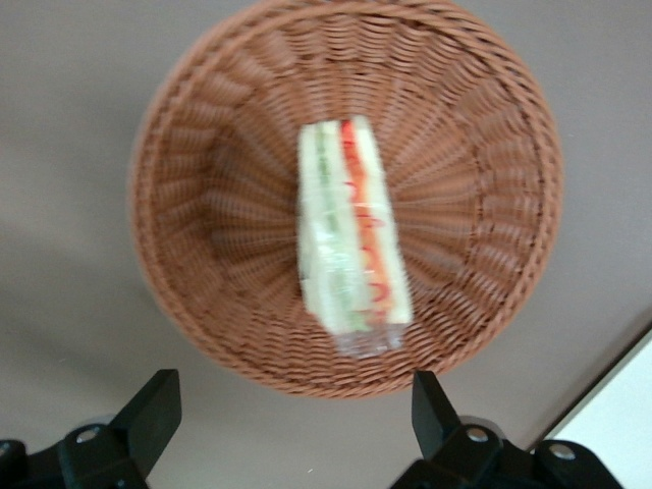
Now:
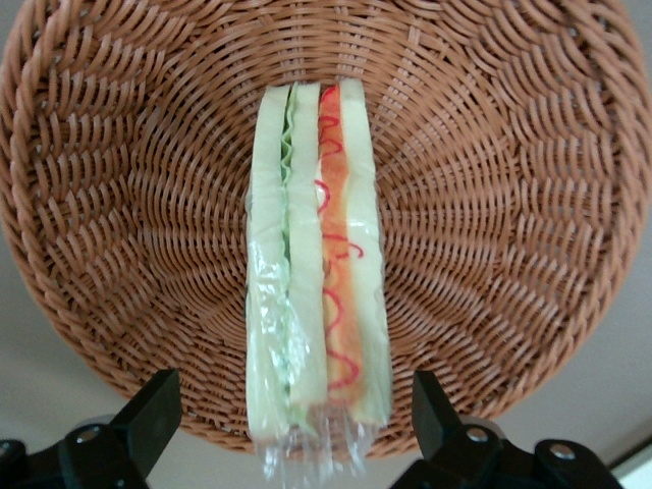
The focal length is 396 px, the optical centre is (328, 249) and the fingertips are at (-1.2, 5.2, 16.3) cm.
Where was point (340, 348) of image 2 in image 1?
[376, 279]
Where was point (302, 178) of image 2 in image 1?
[336, 181]
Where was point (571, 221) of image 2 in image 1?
[516, 197]
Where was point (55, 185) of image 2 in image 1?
[162, 205]
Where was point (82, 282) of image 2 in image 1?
[177, 273]
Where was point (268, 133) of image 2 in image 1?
[308, 156]
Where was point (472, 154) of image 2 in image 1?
[444, 157]
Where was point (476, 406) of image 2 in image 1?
[469, 340]
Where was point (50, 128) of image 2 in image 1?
[162, 166]
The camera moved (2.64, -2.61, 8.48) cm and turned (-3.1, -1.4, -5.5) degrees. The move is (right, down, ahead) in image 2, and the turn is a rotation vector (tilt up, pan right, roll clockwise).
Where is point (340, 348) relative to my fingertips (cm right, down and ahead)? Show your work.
Match in image 1: (376, 279)
Lens distortion: small
Corrected for the turn = (376, 279) rotated by (3.1, 1.4, 5.5) degrees = (384, 263)
Shift in y = 263 - 348 = -85 px
Pixels from centre = 263 - 249 = 14 px
Depth = (focal length × move down - pixels from centre × move ahead) / shift = (396 × (-2.61) - 14 × 8.48) / (-85) = (-1033.56 - 118.72) / (-85) = -1152.28 / (-85) = 13.6 cm
Right of the camera = (x - centre x) × depth / focal length = (340 - 328) × 13.6 / 396 = 0.4 cm
Down from the camera = (y - centre y) × depth / focal length = (348 - 249) × 13.6 / 396 = 3.4 cm
Offset = (right, down, depth) - fingertips = (0.4, 3.4, 13.6) - (-1.2, 5.2, 16.3) = (1.6, -1.8, -2.7) cm
Between the fingers? no
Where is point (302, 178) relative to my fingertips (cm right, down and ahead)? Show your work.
Match in image 1: (336, 181)
Lens distortion: small
Corrected for the turn = (336, 181) rotated by (3.1, 1.4, 5.5) degrees = (353, 160)
Shift in x = 353 - 302 = 51 px
Pixels from centre = 353 - 328 = 25 px
Depth = (focal length × move right - pixels from centre × move ahead) / shift = (396 × 2.64 - 25 × 8.48) / 51 = (1045.44 - 212) / 51 = 833.44 / 51 = 16.3 cm
Right of the camera = (x - centre x) × depth / focal length = (302 - 328) × 16.3 / 396 = -1.1 cm
Down from the camera = (y - centre y) × depth / focal length = (178 - 249) × 16.3 / 396 = -2.9 cm
Offset = (right, down, depth) - fingertips = (-1.1, -2.9, 16.3) - (-1.2, 5.2, 16.3) = (0.1, -8.1, 0.0) cm
Between the fingers? no
